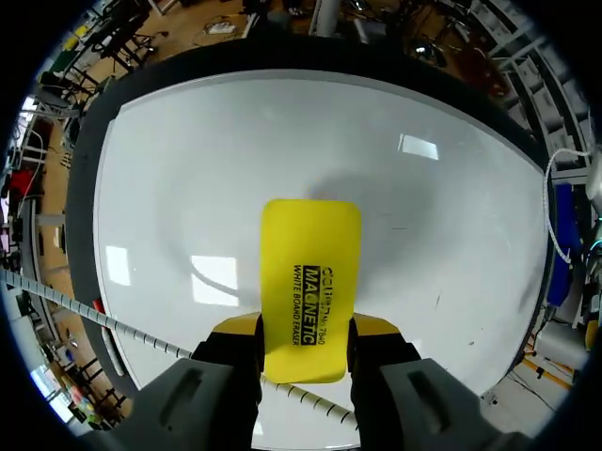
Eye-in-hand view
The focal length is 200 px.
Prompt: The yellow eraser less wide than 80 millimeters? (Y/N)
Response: Y.

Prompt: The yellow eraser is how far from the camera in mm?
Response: 87

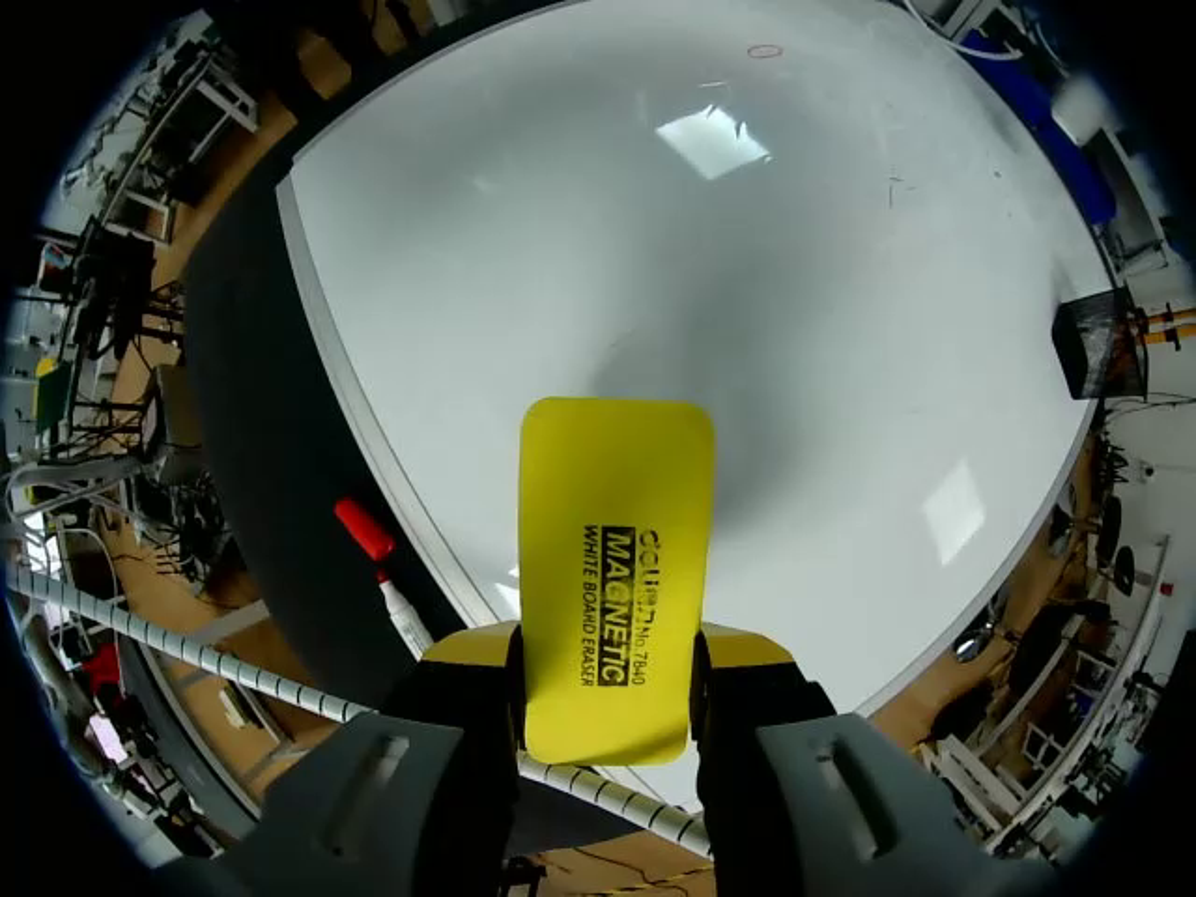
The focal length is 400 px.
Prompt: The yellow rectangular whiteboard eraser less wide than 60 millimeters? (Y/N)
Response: Y.

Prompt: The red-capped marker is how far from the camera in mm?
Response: 178

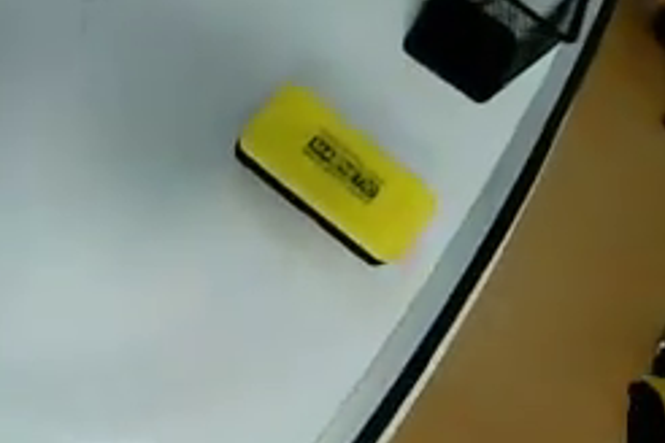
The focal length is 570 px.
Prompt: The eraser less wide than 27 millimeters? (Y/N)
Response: N.

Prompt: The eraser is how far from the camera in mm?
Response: 306

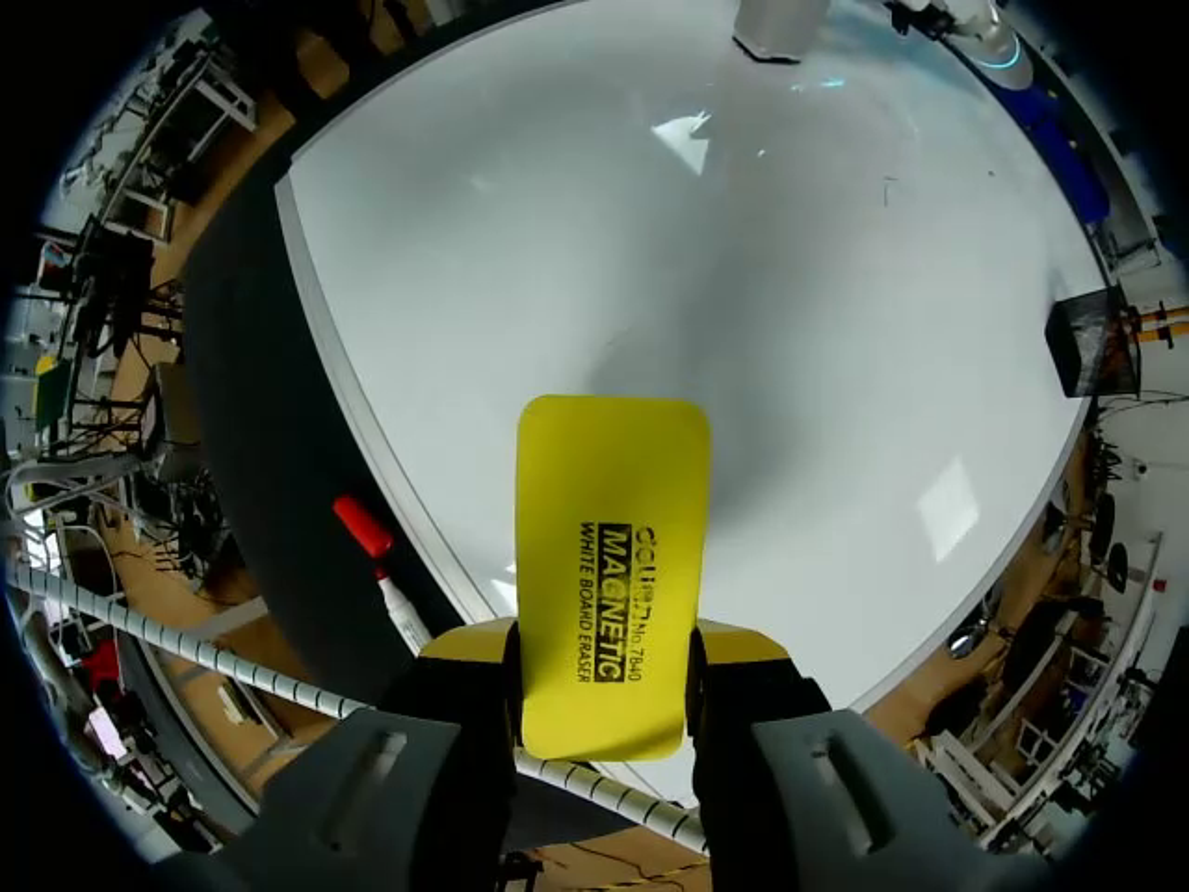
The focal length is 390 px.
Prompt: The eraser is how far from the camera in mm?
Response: 89

